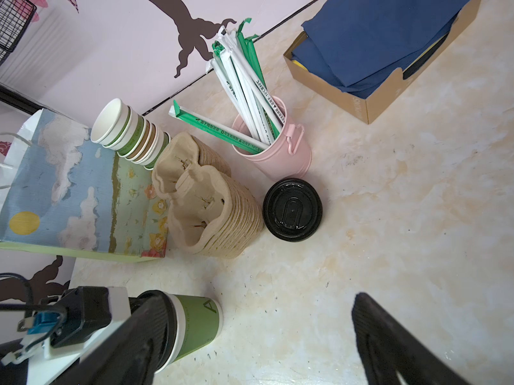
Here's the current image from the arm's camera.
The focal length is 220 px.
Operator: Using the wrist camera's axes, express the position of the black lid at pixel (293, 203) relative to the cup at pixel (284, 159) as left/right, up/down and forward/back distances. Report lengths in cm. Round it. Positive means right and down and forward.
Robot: [2, 6, 2]
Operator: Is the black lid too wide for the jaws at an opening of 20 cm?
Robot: no
